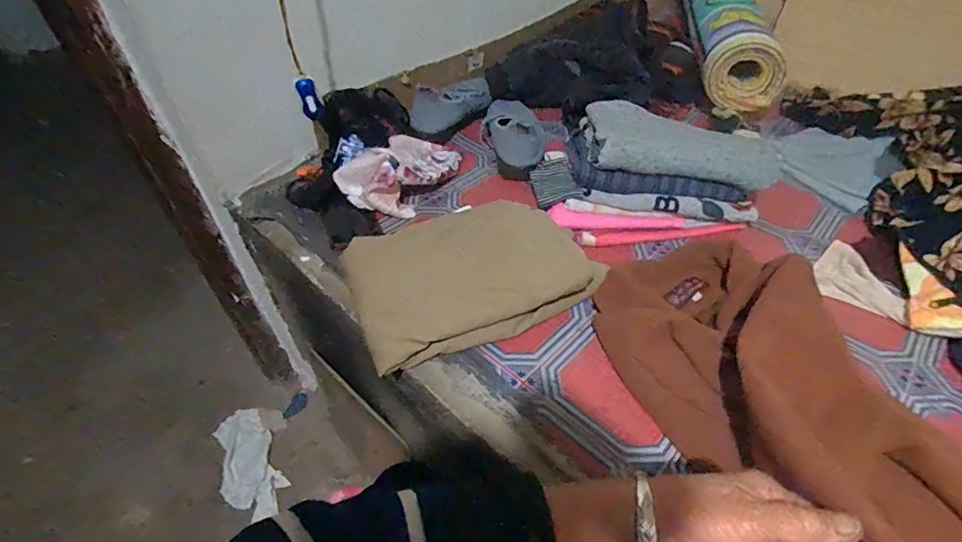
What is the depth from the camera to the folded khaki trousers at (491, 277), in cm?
60.7
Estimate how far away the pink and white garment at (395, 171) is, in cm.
77.4
